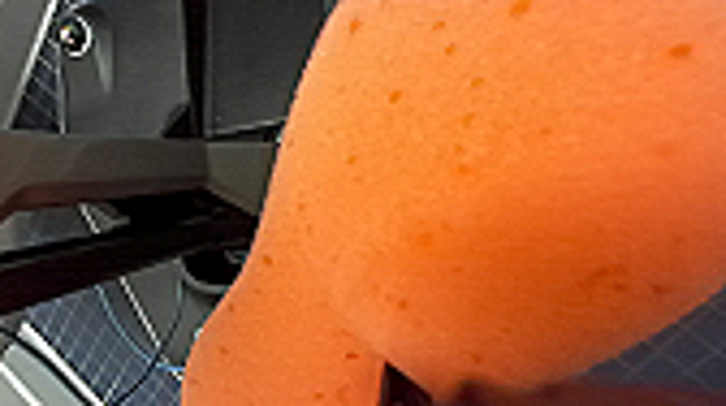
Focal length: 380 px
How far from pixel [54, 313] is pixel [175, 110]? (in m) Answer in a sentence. distance from pixel [175, 110] to pixel [54, 313] is roughly 0.782 m
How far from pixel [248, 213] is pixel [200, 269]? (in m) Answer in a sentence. distance from pixel [200, 269] to pixel [248, 213] is roughly 0.187 m
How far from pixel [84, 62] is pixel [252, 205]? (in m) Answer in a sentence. distance from pixel [252, 205] to pixel [84, 62] is roughly 0.418 m
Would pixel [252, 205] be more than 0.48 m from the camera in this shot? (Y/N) N
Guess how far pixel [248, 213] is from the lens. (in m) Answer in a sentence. Pixel [248, 213] lies at roughly 0.304 m from the camera.
